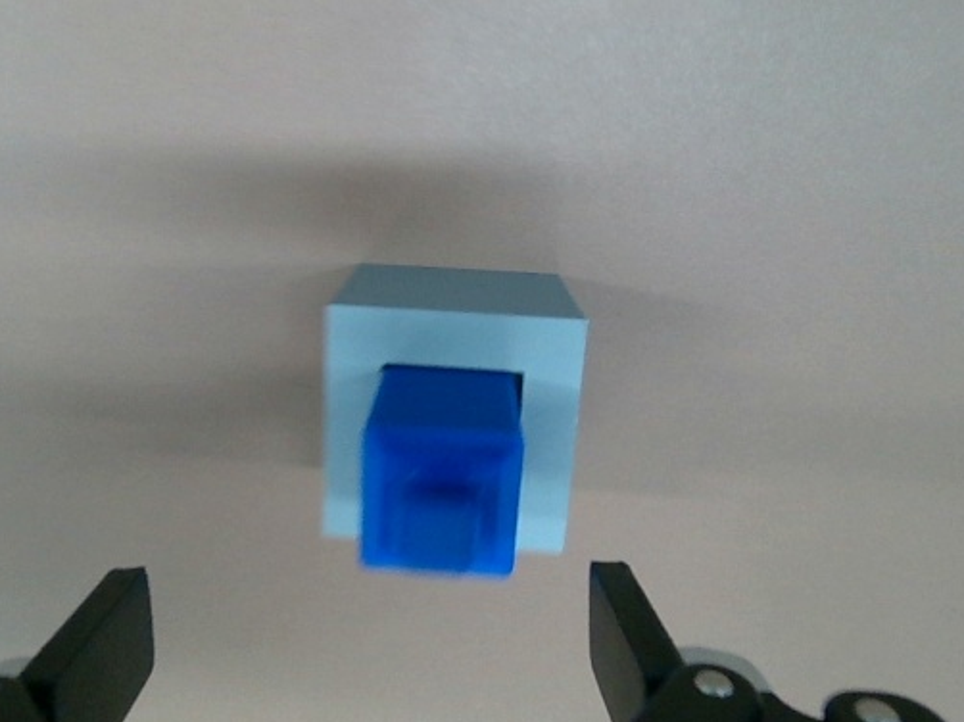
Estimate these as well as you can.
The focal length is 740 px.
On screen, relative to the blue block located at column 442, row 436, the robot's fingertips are lower.
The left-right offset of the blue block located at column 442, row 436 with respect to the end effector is 1.5 centimetres to the right.
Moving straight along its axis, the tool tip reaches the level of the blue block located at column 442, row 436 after 5.7 centimetres.
